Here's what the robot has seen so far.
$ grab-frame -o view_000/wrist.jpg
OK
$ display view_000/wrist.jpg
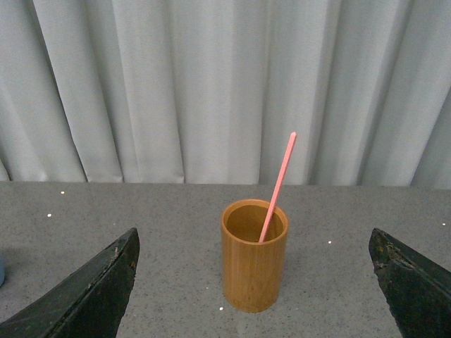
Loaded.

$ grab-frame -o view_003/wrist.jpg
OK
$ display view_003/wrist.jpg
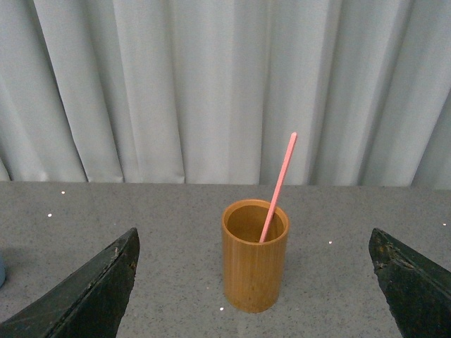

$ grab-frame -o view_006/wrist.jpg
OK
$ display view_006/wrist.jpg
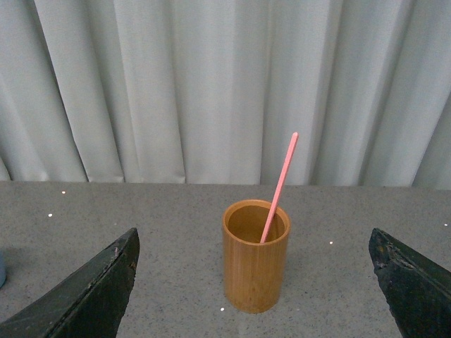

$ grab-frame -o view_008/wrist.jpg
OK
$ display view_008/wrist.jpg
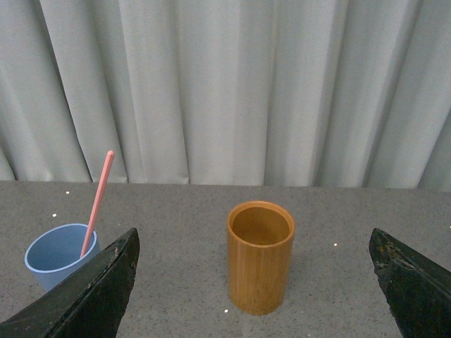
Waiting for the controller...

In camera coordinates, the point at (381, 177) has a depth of 67.4 cm.
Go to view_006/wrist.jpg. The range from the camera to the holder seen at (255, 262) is 32.1 cm.
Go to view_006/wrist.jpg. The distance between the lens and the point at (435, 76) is 51.7 cm.
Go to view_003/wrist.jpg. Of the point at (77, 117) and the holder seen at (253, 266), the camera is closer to the holder seen at (253, 266).
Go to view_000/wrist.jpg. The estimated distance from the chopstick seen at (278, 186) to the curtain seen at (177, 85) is 32.2 cm.
